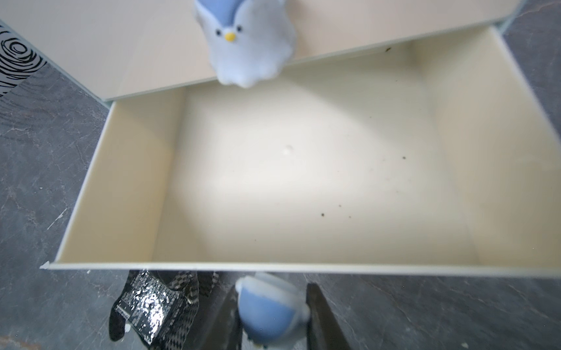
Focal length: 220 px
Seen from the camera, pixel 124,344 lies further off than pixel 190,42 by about 8.7 centimeters.
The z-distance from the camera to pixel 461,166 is 10.3 centimeters.
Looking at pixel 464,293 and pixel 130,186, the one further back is pixel 464,293.
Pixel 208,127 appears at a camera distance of 15.2 centimeters.
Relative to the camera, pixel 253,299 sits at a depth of 7.5 centimeters.
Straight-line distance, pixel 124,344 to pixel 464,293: 23.8 centimeters.
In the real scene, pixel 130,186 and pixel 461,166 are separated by 16.3 centimeters, point to point.
